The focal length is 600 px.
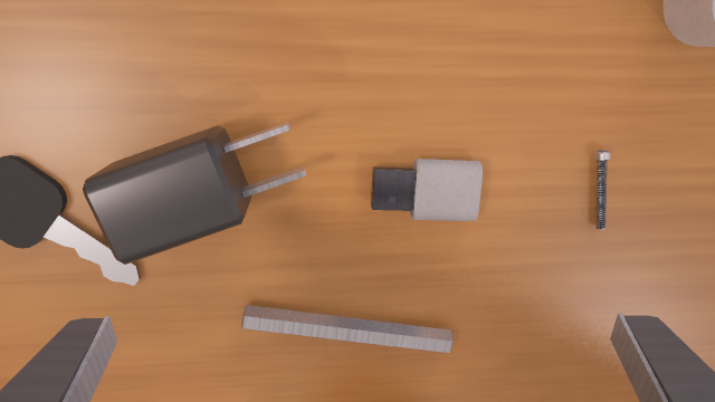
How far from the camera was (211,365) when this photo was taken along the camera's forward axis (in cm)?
18.9

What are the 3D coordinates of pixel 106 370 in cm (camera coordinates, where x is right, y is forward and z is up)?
(-7.8, 18.7, -5.2)

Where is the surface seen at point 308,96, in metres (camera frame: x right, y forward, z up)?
(-0.014, 0.170, 0.029)

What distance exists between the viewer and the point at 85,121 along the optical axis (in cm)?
16.7

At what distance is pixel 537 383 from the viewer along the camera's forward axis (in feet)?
0.657

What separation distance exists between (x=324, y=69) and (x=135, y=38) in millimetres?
51

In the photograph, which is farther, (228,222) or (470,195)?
(470,195)

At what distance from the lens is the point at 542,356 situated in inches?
7.79

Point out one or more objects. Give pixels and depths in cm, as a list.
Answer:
- USB stick [429, 189]: 17.1 cm
- key [44, 217]: 16.9 cm
- plug [175, 192]: 14.6 cm
- bolt [601, 187]: 18.1 cm

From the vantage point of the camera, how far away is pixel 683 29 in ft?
0.546

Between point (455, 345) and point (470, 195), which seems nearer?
point (470, 195)

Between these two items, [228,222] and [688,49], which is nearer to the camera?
[228,222]

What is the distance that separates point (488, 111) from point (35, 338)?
152 millimetres

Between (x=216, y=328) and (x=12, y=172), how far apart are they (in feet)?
0.238

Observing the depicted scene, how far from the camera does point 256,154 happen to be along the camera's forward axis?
17.3 cm

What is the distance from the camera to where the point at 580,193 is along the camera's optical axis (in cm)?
18.4

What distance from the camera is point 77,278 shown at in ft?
0.585

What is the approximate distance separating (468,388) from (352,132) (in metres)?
0.093
